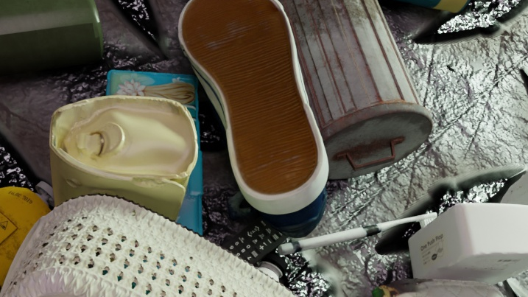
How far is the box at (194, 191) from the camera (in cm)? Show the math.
Edges: (187, 74), (197, 234)
Physical size ≈ 15.4 cm
Size in pixels = √((197 - 187)² + (234 - 74)²) = 160 px
Focal length ≈ 680 px
Depth = focal length × physical size / size in pixels = 680 × 15.4 / 160 = 65.5 cm
